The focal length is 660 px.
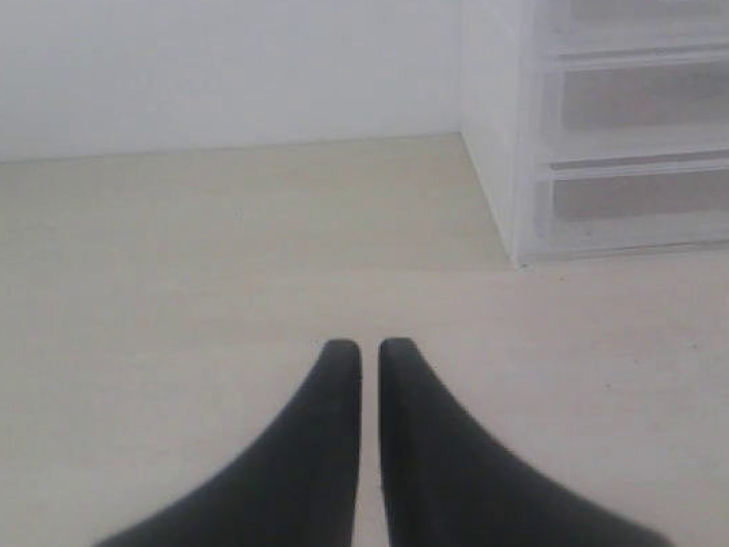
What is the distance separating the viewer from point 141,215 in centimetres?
57.6

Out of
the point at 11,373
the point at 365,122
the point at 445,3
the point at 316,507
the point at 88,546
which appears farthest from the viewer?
the point at 365,122

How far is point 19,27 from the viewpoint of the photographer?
612 millimetres

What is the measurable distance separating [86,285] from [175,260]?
64 mm

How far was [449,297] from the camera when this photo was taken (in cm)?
45.0

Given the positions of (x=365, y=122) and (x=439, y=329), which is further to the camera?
(x=365, y=122)

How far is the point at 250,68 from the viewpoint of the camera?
2.082ft

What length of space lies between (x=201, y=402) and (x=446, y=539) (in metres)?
0.35

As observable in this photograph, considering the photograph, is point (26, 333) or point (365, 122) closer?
point (26, 333)

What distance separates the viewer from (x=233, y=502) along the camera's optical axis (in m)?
0.07

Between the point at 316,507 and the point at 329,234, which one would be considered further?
the point at 329,234

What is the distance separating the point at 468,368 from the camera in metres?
0.39

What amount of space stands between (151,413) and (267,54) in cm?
37.8

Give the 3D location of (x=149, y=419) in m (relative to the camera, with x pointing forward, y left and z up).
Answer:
(0.378, 0.119, -0.080)

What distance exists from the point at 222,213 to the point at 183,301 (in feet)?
0.41

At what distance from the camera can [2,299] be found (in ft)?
1.59

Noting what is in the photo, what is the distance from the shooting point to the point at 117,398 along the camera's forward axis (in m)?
0.39

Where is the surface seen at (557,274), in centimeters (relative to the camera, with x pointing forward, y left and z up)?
(46.3, -13.4, 0.0)

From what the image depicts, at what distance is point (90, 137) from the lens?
675 mm

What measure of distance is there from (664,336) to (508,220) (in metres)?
0.13

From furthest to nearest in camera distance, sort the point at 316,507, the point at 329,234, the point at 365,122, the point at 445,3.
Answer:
1. the point at 365,122
2. the point at 445,3
3. the point at 329,234
4. the point at 316,507

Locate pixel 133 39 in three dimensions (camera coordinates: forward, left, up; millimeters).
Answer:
(618, 216, 219)

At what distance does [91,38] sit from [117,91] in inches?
2.08
